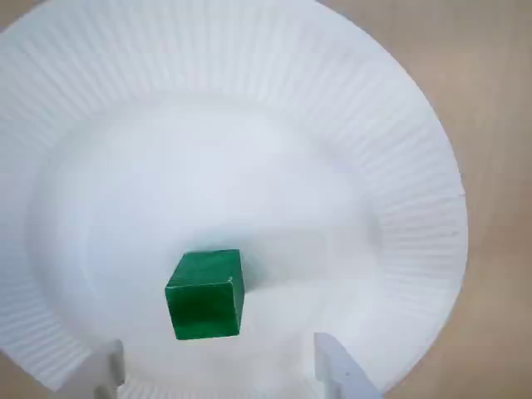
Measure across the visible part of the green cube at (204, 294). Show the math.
Physical span ≈ 3.3 cm
Edge pixels: (201, 251), (208, 338)
Apparent span = √((208 - 201)² + (338 - 251)²) = 87 px
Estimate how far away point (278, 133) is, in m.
0.100
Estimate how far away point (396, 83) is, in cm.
9.2
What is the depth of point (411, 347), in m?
0.129
